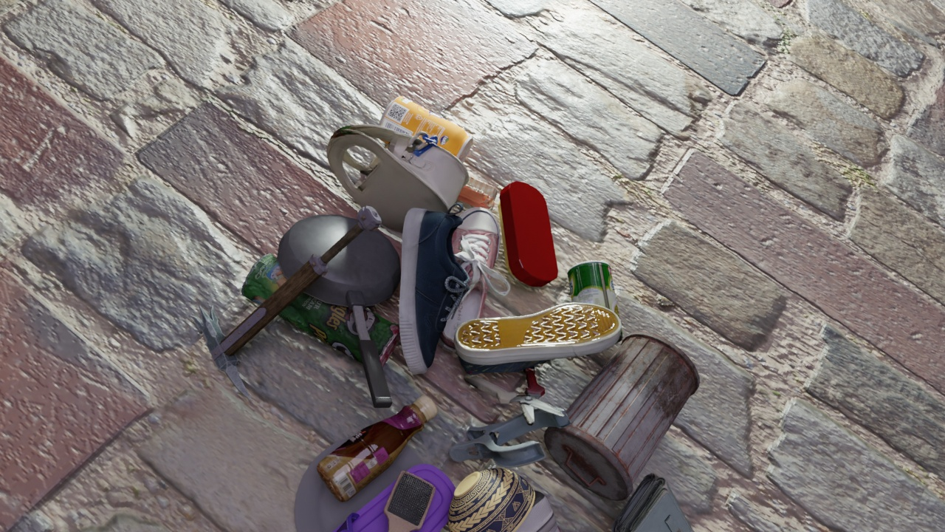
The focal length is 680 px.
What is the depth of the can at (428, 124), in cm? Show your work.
Edge pixels: (385, 109), (470, 145)
Physical span across the line of sight ≈ 15.0 cm
Span in the image = √((470 - 385)² + (145 - 109)²) = 92 px
Depth = focal length × physical span / span in the image = 680 × 15.0 / 92 = 110.9 cm
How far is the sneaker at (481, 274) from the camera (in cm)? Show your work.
Edge pixels: (464, 211), (452, 346)
Physical span across the line of sight ≈ 20.0 cm
Span in the image = √((464 - 452)² + (346 - 211)²) = 136 px
Depth = focal length × physical span / span in the image = 680 × 20.0 / 136 = 100.0 cm
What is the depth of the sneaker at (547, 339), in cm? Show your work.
Edge pixels: (456, 352), (621, 323)
Physical span across the line of sight ≈ 23.3 cm
Span in the image = √((621 - 456)² + (352 - 323)²) = 168 px
Depth = focal length × physical span / span in the image = 680 × 23.3 / 168 = 94.3 cm
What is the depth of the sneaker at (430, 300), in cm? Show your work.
Edge pixels: (432, 210), (424, 373)
Physical span across the line of sight ≈ 22.0 cm
Span in the image = √((432 - 424)² + (373 - 210)²) = 163 px
Depth = focal length × physical span / span in the image = 680 × 22.0 / 163 = 91.8 cm
